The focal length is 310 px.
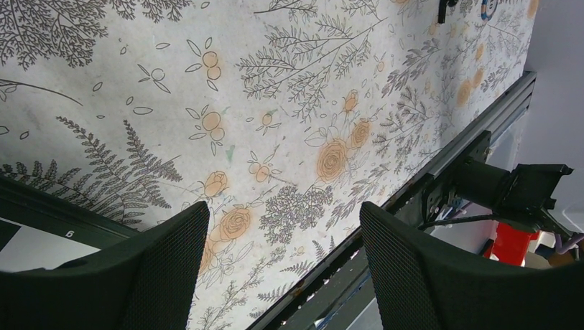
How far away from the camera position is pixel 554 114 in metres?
0.630

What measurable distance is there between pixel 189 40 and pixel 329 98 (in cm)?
12.4

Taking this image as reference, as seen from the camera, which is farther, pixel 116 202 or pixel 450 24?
pixel 450 24

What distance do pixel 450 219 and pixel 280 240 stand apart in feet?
1.107

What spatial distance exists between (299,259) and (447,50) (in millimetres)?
290

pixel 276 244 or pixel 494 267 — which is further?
pixel 276 244

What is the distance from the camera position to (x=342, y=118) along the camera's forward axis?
0.274m

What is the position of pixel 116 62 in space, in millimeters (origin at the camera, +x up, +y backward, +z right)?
(50, -150, -86)

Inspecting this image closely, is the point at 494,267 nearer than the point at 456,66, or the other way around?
the point at 494,267

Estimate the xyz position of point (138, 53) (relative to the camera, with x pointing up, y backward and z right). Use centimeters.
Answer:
(5.6, -15.5, -7.7)

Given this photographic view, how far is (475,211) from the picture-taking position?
0.562 m

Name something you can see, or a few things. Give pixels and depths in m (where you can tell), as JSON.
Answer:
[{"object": "metal rail", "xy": [457, 146], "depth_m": 0.468}, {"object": "ring", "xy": [488, 1]}]

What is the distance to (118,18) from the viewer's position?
0.144 m

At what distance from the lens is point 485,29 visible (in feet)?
1.323

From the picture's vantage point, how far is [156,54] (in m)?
0.160

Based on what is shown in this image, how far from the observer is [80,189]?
15.7 cm

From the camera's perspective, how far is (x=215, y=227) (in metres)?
0.222

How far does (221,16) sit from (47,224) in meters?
0.137
